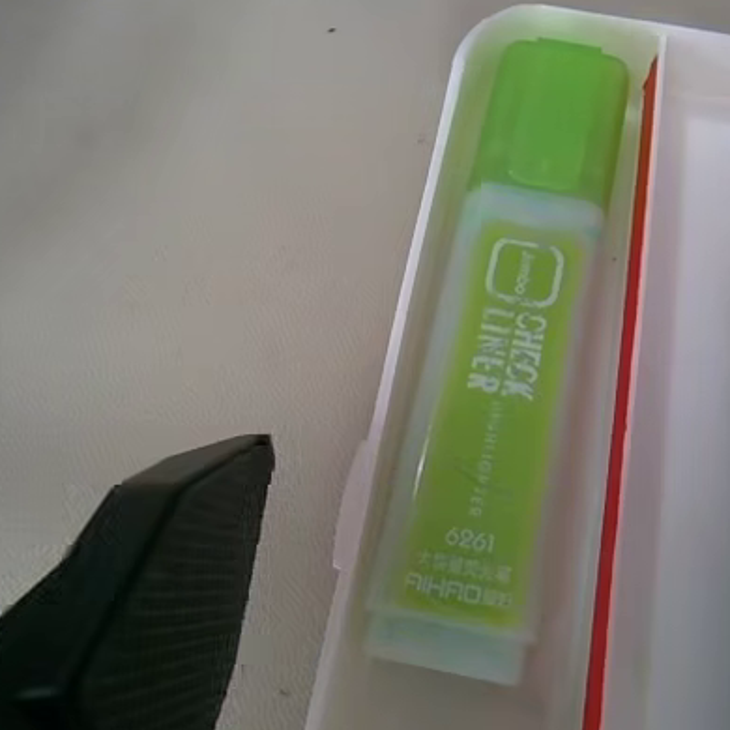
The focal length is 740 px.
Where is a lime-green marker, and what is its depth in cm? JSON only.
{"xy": [453, 586], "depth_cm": 11.3}
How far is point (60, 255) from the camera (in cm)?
14.2
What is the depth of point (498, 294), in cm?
12.9
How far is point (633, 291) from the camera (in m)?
0.137
